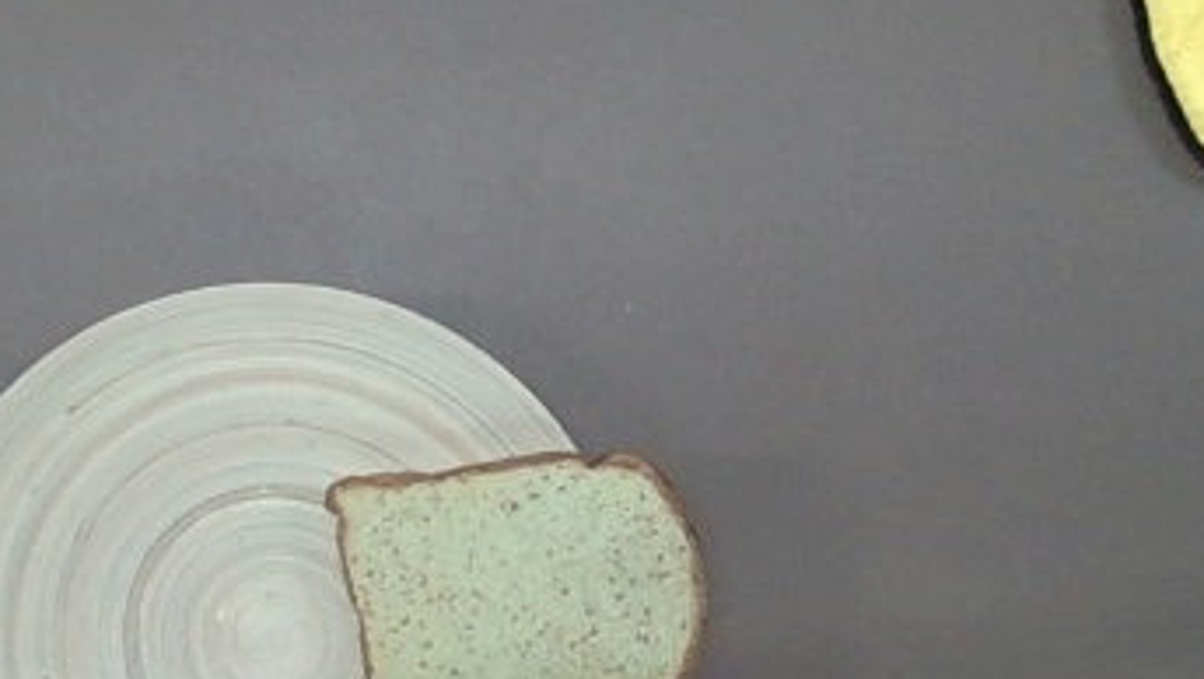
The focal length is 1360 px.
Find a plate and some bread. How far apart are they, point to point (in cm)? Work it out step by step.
Plate: pixel (131, 631), depth: about 57.7 cm
Bread: pixel (526, 589), depth: about 53.5 cm
Difference in the image plane: about 16.6 cm
Depth difference = 57.7 - 53.5 = 4.2 cm
Straight-line distance = sqrt(difference in the image plane^2 + depth difference^2) = sqrt(16.6^2 + 4.2^2) = 17.1 cm
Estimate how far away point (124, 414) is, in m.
0.556
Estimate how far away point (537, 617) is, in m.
0.536
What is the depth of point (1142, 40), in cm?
56.3
